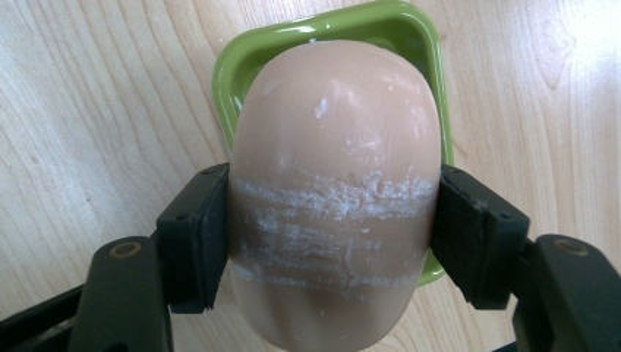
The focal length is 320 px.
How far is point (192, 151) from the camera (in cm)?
15.7
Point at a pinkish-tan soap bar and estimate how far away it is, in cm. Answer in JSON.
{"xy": [334, 173], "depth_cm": 6.6}
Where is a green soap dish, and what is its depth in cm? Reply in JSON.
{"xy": [387, 24], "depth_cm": 11.7}
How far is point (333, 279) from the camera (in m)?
0.072
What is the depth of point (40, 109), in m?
0.141
